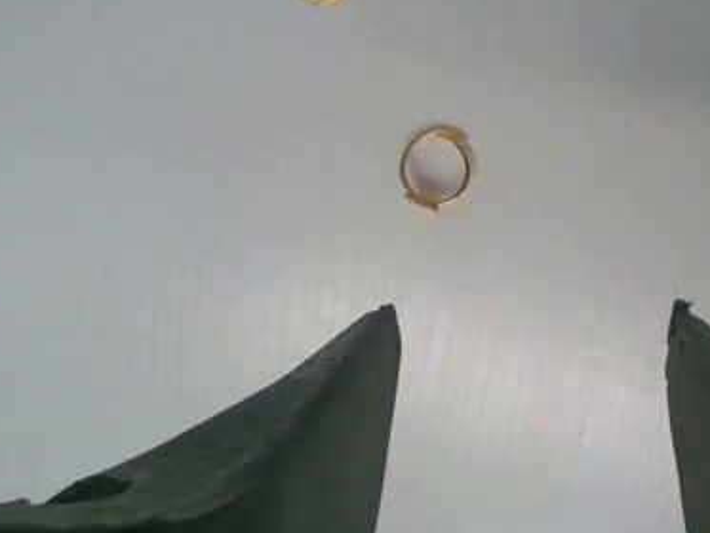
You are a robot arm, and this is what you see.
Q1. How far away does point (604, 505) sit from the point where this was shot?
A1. About 9.6 in.

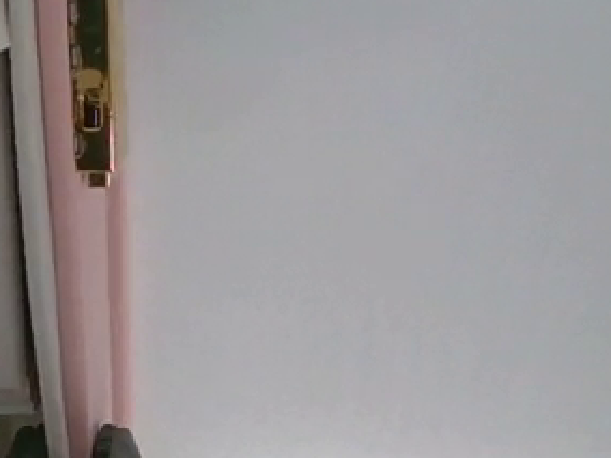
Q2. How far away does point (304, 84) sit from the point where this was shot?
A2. About 7.3 in.

